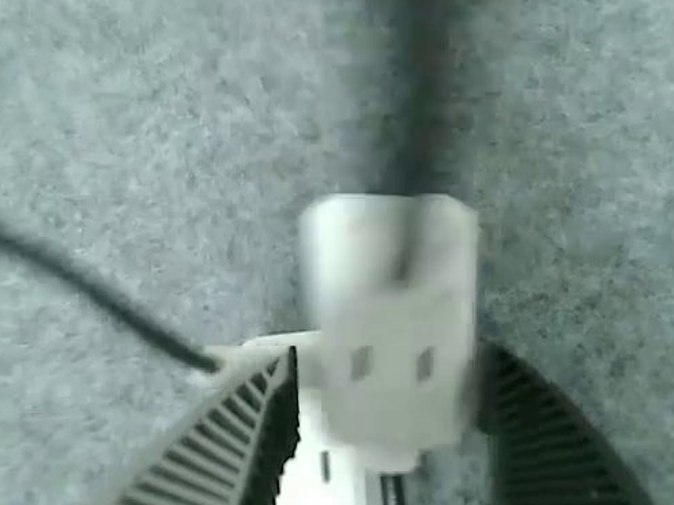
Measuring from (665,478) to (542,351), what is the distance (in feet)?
0.115

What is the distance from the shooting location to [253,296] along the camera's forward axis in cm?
16.7

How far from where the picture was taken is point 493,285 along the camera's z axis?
0.144 metres

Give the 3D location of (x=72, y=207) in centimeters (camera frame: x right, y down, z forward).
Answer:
(-7.8, -1.3, 18.5)

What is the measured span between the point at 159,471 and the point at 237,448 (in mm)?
11

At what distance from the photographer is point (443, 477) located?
0.462 ft

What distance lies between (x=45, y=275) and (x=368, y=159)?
3.93 inches

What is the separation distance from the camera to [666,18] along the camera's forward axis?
0.454ft

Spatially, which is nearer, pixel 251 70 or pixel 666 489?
pixel 666 489

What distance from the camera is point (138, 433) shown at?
0.563ft

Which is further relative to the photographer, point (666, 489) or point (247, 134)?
point (247, 134)

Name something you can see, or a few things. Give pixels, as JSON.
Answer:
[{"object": "black cord", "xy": [422, 55]}, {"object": "white socket block", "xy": [391, 315]}]

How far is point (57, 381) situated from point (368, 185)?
0.343 feet

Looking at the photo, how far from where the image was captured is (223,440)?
3.74 inches

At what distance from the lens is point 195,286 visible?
0.562 feet

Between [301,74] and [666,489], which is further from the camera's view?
[301,74]

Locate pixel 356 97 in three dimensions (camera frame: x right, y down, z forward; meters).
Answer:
(0.005, -0.041, 0.164)

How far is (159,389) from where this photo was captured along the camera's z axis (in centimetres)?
17.1
